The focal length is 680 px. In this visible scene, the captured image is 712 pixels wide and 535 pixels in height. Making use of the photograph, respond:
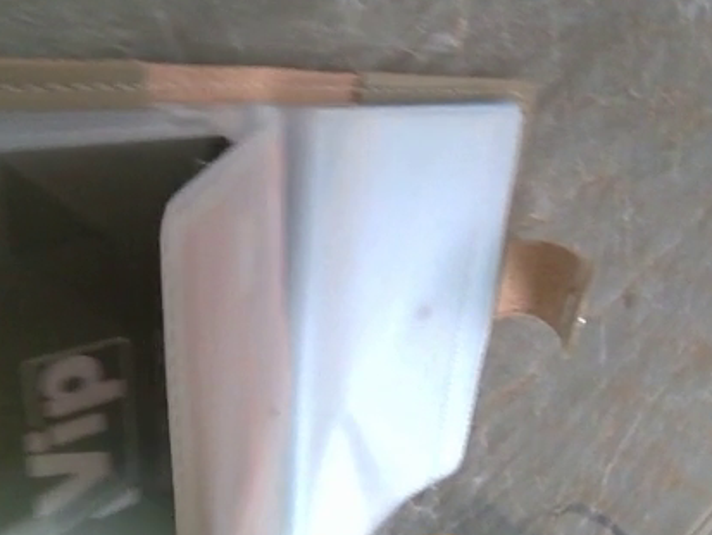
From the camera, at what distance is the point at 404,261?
138 mm

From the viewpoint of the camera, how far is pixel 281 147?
4.40 inches

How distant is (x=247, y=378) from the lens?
3.96 inches

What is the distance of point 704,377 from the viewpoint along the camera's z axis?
0.379 meters

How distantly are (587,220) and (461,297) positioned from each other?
0.081 metres

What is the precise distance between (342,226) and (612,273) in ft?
0.505

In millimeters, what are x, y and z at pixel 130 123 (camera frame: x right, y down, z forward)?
(-32, -21, 96)

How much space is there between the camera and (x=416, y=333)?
0.148 metres

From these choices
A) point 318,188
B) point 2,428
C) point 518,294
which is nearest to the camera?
point 2,428

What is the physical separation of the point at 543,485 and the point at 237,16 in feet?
0.704

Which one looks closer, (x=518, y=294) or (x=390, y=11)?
(x=390, y=11)

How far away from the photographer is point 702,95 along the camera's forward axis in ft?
0.847

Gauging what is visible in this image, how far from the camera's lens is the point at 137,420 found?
0.336 feet

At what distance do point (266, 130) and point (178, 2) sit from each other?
0.023m

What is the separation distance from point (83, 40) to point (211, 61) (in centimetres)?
2.1

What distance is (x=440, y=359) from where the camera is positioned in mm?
158

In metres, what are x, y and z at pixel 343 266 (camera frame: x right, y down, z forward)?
(-0.002, 0.000, 0.126)

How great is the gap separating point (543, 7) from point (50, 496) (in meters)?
0.150

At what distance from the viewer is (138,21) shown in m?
0.096

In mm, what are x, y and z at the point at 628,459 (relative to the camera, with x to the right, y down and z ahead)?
(129, 91, 326)

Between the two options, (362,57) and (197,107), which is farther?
(362,57)

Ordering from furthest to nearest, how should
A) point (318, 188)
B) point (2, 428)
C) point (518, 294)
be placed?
1. point (518, 294)
2. point (318, 188)
3. point (2, 428)

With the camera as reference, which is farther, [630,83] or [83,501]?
[630,83]
